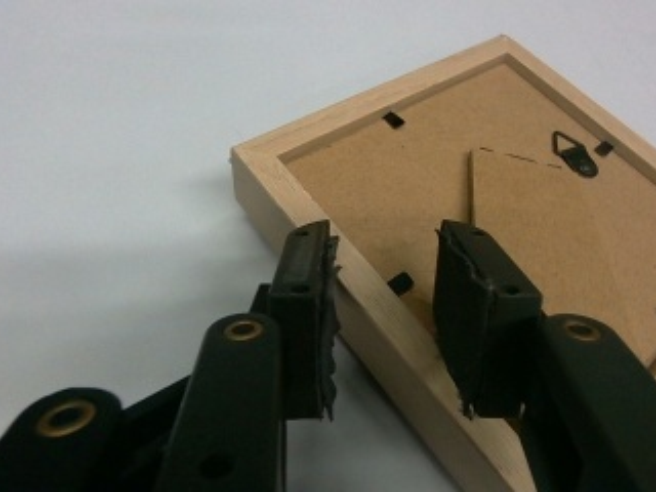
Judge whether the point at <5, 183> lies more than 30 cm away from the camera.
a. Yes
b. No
b. No
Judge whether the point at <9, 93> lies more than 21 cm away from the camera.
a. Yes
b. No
b. No
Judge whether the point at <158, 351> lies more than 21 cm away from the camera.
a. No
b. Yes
a. No
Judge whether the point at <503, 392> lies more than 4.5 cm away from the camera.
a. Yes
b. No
a. Yes
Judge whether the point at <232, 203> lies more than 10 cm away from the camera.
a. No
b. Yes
b. Yes
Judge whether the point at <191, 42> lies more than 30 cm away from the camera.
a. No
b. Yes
a. No
